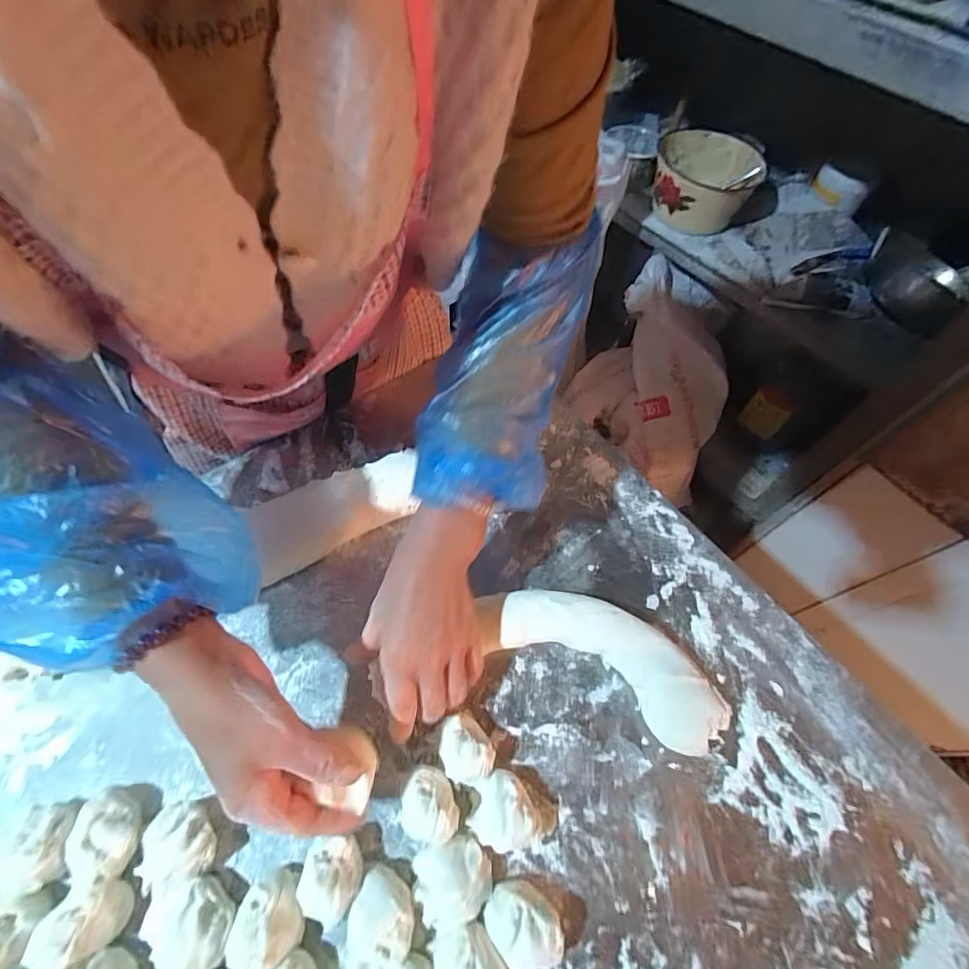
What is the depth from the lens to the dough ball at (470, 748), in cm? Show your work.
Edge pixels: (467, 710), (467, 785)
True size across the line of sight ≈ 6.0 cm
Size in the image = 785 − 710 = 75 px
Focal length ≈ 490 px
Depth = focal length × true size ÷ size in the image = 490 × 6.0 ÷ 75 = 39.2 cm
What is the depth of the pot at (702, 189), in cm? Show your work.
Edge pixels: (653, 177), (766, 177)
True size across the line of sight ≈ 23.3 cm
Size in the image = 766 − 653 = 113 px
Depth = focal length × true size ÷ size in the image = 490 × 23.3 ÷ 113 = 101.0 cm
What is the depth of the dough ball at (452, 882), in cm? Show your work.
Edge pixels: (455, 835), (454, 927)
True size across the line of sight ≈ 6.5 cm
Size in the image = √((455 − 454)² + (927 − 835)²) = 92 px
Depth = focal length × true size ÷ size in the image = 490 × 6.5 ÷ 92 = 34.6 cm
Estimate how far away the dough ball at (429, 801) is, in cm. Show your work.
Edge pixels: (429, 766), (429, 845)
True size across the line of sight ≈ 5.9 cm
Size in the image = 845 − 766 = 79 px
Depth = focal length × true size ÷ size in the image = 490 × 5.9 ÷ 79 = 36.6 cm
